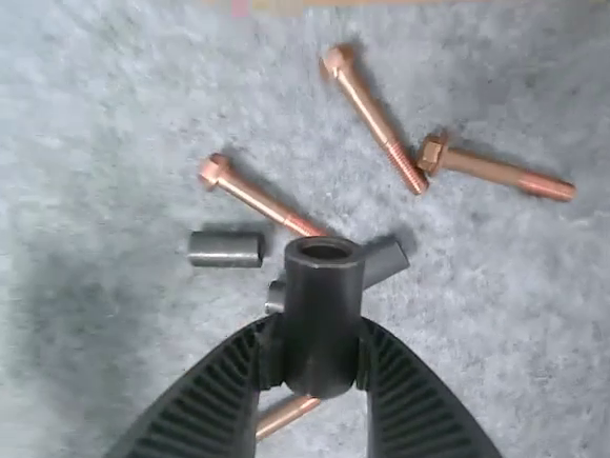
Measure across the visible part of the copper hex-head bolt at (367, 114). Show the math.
Real size ≈ 7.4 cm
Edge pixels: (330, 48), (412, 192)
Size in pixels = √((412 − 330)² + (192 − 48)²) = 166 px
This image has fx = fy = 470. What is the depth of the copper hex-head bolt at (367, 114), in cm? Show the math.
Depth = focal length × real size ÷ size in pixels = 470 × 7.4 ÷ 166 = 21.0 cm
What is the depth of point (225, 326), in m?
0.254
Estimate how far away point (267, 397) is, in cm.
26.2
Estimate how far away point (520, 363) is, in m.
0.250
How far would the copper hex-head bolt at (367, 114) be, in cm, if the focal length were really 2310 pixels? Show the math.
Depth = focal length × real size ÷ size in pixels = 2310 × 7.4 ÷ 166 = 103.0 cm
